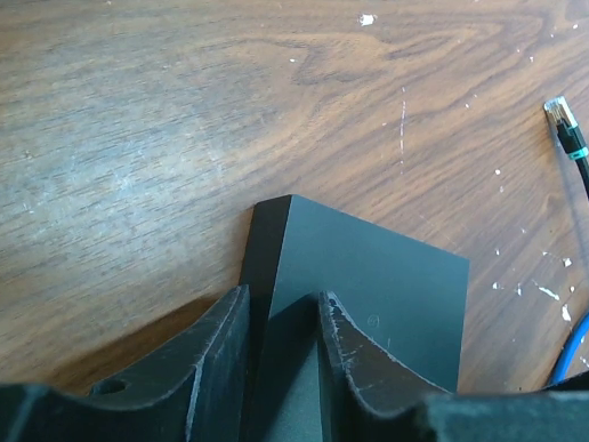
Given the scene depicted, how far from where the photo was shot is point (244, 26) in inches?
6.83

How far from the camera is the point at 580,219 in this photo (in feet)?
1.037

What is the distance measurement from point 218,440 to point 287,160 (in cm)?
11.2

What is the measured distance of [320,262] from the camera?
15.3 cm

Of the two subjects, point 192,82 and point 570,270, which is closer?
point 192,82

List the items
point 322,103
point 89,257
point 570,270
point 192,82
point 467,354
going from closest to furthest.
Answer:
point 89,257 < point 192,82 < point 322,103 < point 467,354 < point 570,270

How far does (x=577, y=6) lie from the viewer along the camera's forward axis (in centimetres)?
34.5

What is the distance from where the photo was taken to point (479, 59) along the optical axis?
0.262 metres

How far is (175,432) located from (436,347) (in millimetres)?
144

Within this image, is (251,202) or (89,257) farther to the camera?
(251,202)

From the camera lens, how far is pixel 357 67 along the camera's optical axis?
8.07 inches

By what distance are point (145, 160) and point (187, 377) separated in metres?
0.090

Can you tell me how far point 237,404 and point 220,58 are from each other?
4.73 inches

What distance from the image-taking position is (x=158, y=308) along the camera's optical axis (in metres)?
0.146

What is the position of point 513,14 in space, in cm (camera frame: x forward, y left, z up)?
(28.8, -14.4, 13.7)

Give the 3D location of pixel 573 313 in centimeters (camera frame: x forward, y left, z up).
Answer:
(29.9, -19.4, -6.4)

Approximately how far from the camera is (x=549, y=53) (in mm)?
312

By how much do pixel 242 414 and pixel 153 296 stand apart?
1.84 inches

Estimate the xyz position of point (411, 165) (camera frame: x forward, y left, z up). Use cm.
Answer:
(22.0, -5.8, 2.8)

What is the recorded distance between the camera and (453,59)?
24.7 cm

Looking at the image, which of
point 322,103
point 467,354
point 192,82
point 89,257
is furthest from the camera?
point 467,354

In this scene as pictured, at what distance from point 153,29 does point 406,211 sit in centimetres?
13.4

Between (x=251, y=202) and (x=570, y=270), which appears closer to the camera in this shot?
(x=251, y=202)
